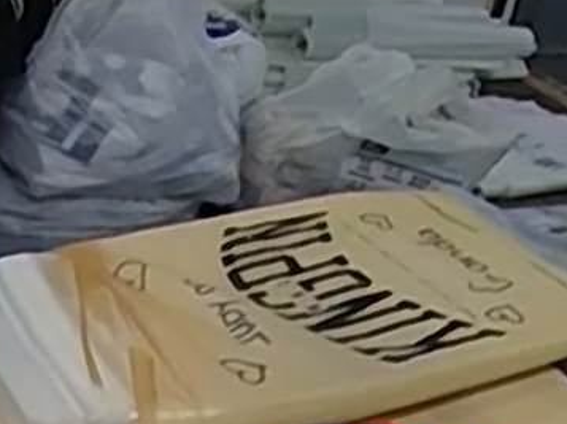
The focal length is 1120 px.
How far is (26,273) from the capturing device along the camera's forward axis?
0.704 m

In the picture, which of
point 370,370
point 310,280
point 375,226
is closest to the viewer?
point 370,370

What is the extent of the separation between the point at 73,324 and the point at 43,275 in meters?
0.055

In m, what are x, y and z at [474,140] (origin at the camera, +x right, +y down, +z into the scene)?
(0.365, -0.137, 2.157)

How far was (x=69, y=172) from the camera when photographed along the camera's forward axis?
180.7 cm

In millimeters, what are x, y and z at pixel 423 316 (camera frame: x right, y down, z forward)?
(87, 66, 705)

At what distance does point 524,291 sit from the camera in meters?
0.755

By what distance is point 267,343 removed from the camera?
65.7 cm

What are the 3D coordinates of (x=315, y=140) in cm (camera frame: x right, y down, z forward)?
(5.7, -12.9, 201.5)

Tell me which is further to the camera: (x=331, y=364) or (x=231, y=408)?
(x=331, y=364)

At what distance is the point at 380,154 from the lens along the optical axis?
6.736ft

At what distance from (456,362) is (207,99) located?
48.89 inches

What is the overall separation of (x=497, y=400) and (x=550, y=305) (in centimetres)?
9.0

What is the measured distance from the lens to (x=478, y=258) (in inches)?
31.37

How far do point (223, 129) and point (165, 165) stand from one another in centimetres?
11.9

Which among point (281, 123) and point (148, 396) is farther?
point (281, 123)

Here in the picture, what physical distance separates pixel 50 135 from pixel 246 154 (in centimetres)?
39.3

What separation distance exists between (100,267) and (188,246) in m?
0.064

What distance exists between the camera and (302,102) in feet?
6.835

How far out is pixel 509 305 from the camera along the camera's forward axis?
0.731 metres

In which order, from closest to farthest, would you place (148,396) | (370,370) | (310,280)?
(148,396), (370,370), (310,280)

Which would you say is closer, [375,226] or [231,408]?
[231,408]

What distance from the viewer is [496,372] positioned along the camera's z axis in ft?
2.261
